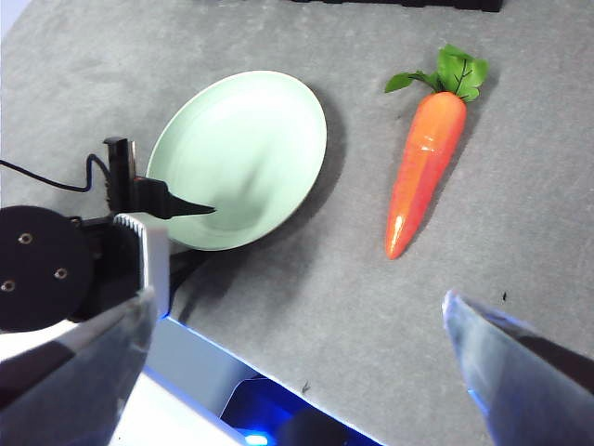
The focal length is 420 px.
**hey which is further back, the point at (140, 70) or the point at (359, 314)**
point at (140, 70)

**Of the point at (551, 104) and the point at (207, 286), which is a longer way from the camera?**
point at (207, 286)

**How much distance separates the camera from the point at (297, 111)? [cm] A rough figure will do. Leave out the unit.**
43

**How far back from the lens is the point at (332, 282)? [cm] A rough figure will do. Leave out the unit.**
35

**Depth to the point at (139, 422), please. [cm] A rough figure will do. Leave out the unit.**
37

